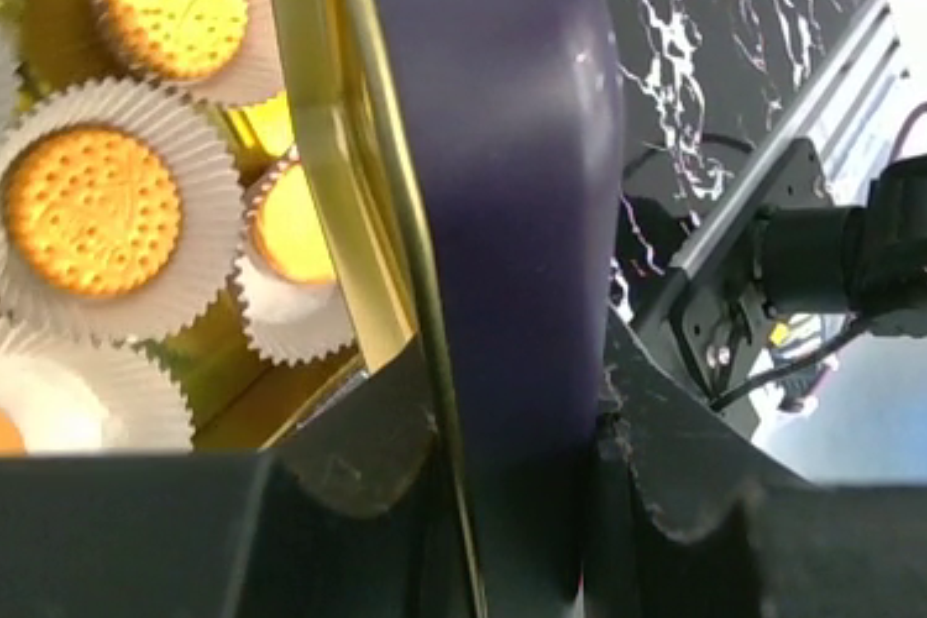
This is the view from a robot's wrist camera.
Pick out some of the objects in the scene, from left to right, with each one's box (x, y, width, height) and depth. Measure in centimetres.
1. round yellow cookie: [5, 126, 178, 173], 27.1 cm
2. white paper baking cup: [235, 161, 121, 202], 30.7 cm
3. round yellow cookie: [250, 163, 86, 121], 32.3 cm

